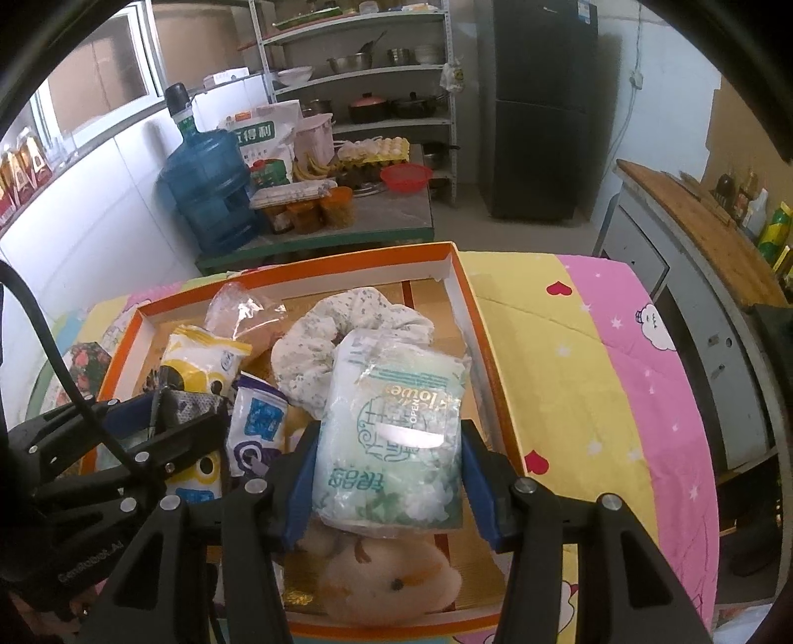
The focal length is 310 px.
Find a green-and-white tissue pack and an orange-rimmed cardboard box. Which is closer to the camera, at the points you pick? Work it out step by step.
Green-and-white tissue pack: pixel (392, 436), depth: about 9.8 cm
Orange-rimmed cardboard box: pixel (465, 302), depth: about 19.0 cm
Compare the depths: 9.8 < 19.0
Closer to the camera: green-and-white tissue pack
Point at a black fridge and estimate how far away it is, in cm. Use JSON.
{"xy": [539, 109], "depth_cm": 105.4}
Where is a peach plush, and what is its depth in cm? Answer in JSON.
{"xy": [386, 583], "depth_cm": 8.8}
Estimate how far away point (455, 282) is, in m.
0.21
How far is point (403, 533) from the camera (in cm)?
9.2
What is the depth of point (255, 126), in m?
0.84
